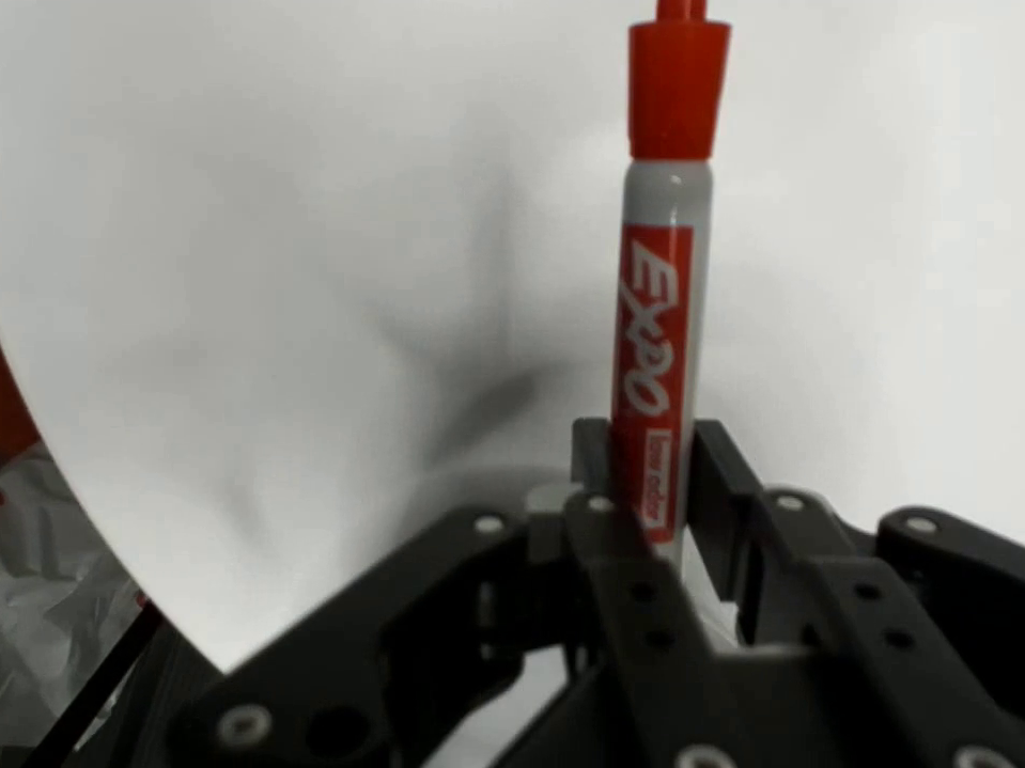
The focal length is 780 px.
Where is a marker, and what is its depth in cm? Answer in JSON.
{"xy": [681, 43], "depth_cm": 12.9}
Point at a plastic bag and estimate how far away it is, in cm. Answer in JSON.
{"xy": [30, 590], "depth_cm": 83.2}
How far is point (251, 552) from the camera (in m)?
0.31
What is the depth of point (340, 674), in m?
0.09
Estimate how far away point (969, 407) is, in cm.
29.5
